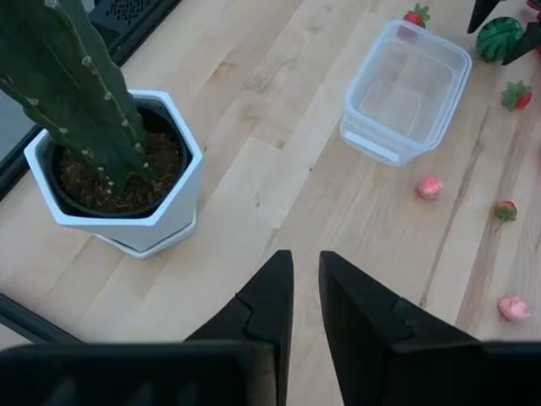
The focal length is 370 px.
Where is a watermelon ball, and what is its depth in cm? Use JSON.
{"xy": [502, 32], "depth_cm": 52.3}
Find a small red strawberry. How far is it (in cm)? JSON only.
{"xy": [516, 96], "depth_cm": 52.9}
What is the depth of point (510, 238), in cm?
46.9
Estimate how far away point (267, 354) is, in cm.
5.3
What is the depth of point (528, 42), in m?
0.481
